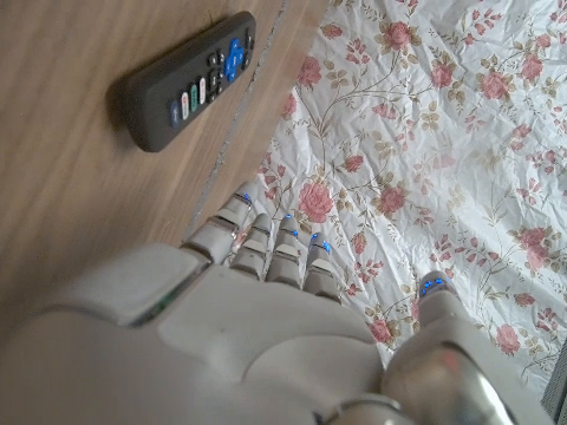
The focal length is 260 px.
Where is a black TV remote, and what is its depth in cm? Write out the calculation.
Pixel: (171, 89)
Endpoints: (169, 53), (213, 100)
Size in pixels = √((213 - 169)² + (100 - 53)²) = 64 px
Actual size ≈ 3.8 cm
Distance = focal length × actual size / size in pixels = 260 × 3.8 / 64 = 15.4 cm
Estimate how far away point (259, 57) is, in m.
0.302
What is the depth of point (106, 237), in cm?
16.8
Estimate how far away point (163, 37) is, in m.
0.146
